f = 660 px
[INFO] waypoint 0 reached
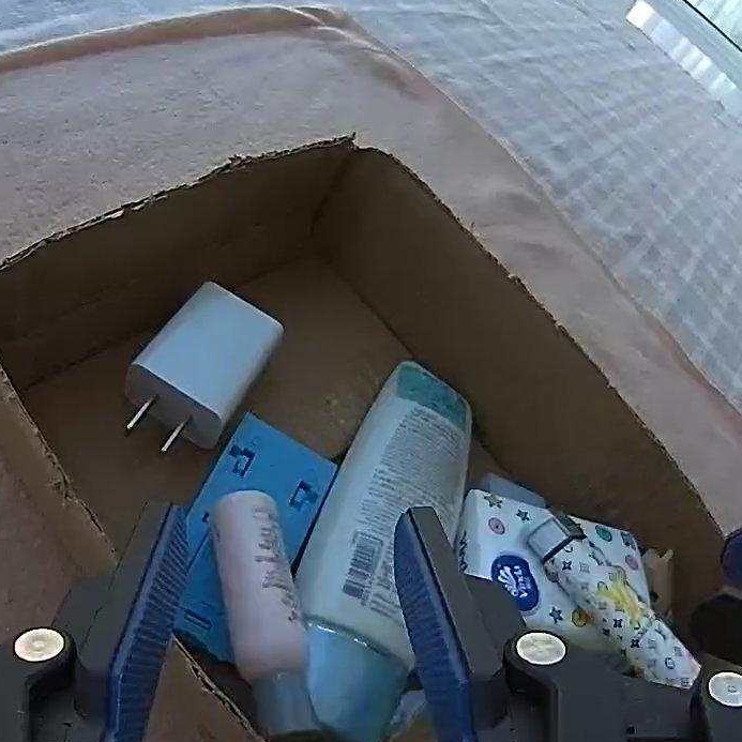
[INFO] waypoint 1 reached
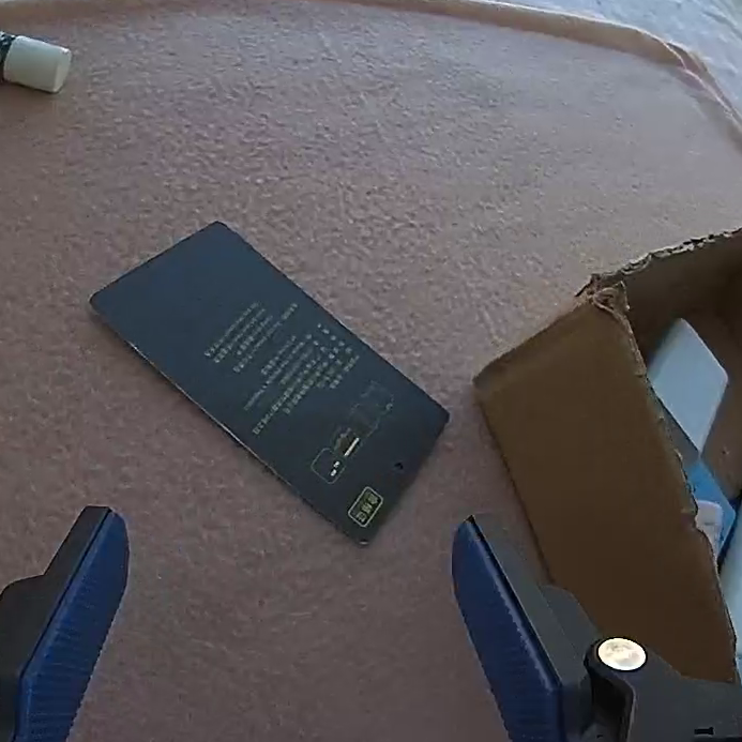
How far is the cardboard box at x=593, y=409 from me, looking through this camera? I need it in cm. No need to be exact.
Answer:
16 cm
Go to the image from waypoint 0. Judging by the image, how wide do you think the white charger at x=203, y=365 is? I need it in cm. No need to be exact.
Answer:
4 cm
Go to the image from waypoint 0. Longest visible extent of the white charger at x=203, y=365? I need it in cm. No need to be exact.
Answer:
5 cm
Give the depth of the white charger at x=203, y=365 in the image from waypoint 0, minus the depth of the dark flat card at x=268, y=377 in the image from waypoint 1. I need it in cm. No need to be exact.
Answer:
3 cm
